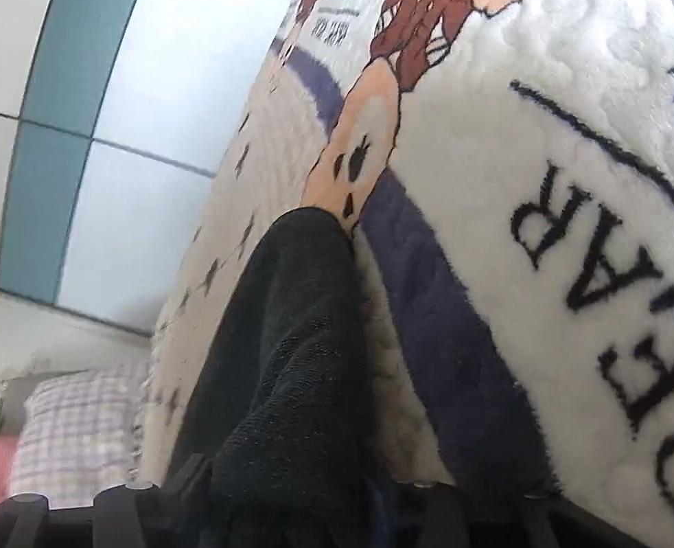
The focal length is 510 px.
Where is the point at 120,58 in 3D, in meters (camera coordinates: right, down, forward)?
(-0.708, -0.761, 1.525)

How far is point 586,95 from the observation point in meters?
0.111

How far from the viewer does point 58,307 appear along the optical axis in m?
1.974

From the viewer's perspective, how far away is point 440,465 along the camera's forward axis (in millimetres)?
129

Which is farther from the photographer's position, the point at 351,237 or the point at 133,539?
the point at 351,237

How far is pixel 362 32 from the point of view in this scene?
1.101ft

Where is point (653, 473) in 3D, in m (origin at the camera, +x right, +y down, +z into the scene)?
(0.056, 0.032, 0.072)

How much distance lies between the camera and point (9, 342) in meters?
1.721

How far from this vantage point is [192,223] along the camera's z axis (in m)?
1.877

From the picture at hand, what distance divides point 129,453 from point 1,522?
1.068m

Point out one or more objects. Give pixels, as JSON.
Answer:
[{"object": "jeans", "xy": [287, 369]}]

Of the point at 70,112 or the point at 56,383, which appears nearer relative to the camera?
the point at 56,383

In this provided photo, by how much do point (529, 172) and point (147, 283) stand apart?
202.1cm

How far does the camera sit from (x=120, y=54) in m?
1.517

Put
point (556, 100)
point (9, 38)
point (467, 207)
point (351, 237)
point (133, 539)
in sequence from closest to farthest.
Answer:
1. point (133, 539)
2. point (556, 100)
3. point (467, 207)
4. point (351, 237)
5. point (9, 38)

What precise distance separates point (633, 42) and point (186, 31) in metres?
1.709

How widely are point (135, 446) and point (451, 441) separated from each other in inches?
41.77

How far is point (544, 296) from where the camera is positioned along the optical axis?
11.2 centimetres
